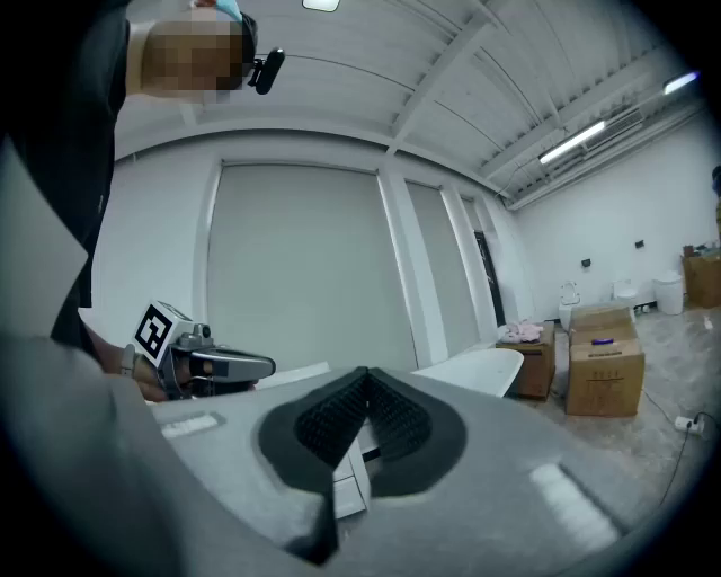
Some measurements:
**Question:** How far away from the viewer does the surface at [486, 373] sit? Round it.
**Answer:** 1.3 m

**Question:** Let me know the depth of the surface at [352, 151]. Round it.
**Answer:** 1.5 m

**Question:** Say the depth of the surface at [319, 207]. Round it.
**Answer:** 1.4 m

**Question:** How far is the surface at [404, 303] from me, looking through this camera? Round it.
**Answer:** 1.5 m

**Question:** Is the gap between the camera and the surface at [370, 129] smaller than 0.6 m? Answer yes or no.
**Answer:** no

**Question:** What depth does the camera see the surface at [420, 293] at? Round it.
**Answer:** 1.4 m

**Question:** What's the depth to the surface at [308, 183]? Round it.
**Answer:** 1.4 m

